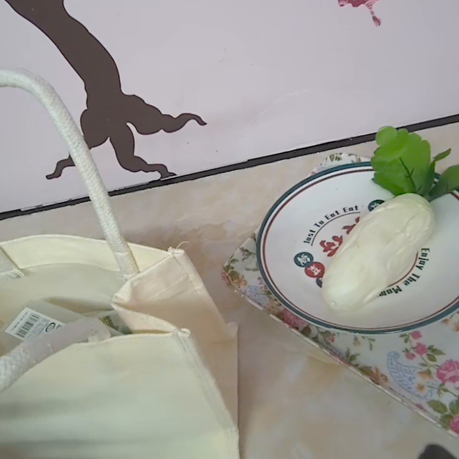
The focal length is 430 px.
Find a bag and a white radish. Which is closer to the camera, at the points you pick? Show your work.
Bag: pixel (125, 408), depth: about 27.4 cm
White radish: pixel (376, 256), depth: about 34.8 cm
Depths: 27.4 < 34.8
Answer: bag
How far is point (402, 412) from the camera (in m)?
0.314
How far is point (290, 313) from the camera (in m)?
0.390
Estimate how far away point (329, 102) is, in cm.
55.0
